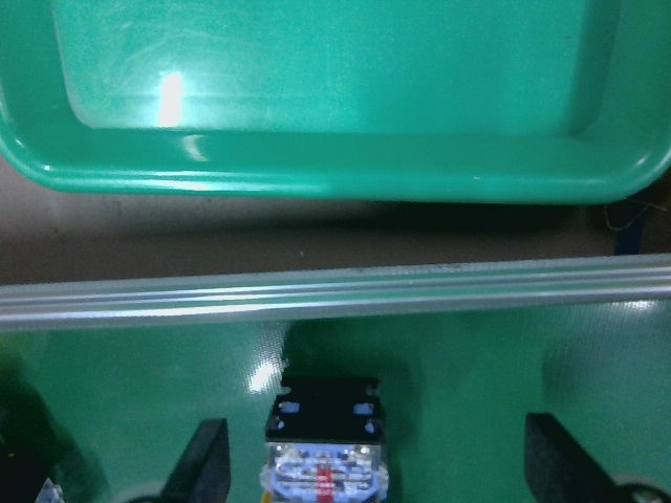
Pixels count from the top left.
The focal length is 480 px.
> In this picture, how far from the camera is the spot at pixel <50, 275>?
23.1 cm
> In this picture, how far from the camera is the spot at pixel <351, 73>?
18.5 cm
> In this picture, how far from the camera is the spot at pixel <535, 478>?
12.5 cm
> In this picture, how far from the camera is the spot at pixel <176, 226>?
21.7 cm
